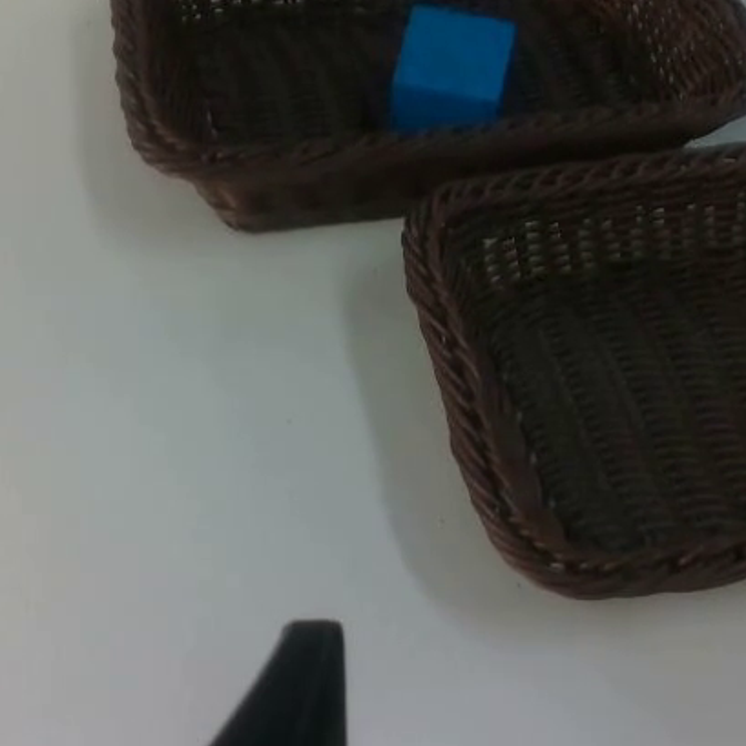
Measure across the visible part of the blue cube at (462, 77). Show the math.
Physical span ≈ 4.8 cm
Edges: (398, 65), (503, 85)
Span in pixels = √((503 − 398)² + (85 − 65)²) = 107 px
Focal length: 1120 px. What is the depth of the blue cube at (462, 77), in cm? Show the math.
Depth = focal length × physical span ÷ span in pixels = 1120 × 4.8 ÷ 107 = 50.2 cm
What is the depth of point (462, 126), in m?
0.483
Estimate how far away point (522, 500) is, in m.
0.382
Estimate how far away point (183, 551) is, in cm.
43.6
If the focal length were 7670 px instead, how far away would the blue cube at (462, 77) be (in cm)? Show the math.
Depth = focal length × physical span ÷ span in pixels = 7670 × 4.8 ÷ 107 = 344.1 cm
